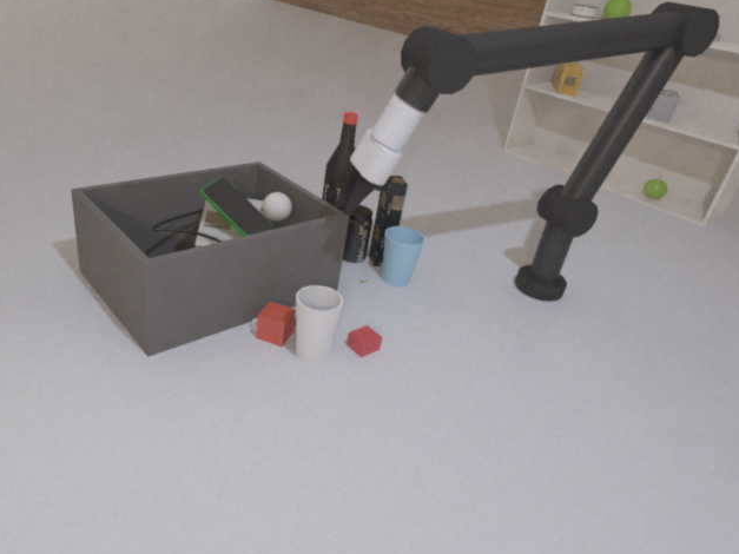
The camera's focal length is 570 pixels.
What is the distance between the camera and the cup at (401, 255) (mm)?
1161

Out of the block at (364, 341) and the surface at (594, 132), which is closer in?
block at (364, 341)

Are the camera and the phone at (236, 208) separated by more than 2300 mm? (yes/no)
no

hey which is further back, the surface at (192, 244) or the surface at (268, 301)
surface at (192, 244)

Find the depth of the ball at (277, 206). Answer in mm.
1084

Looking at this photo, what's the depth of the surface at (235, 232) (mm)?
1048

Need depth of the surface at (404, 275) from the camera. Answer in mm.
1193

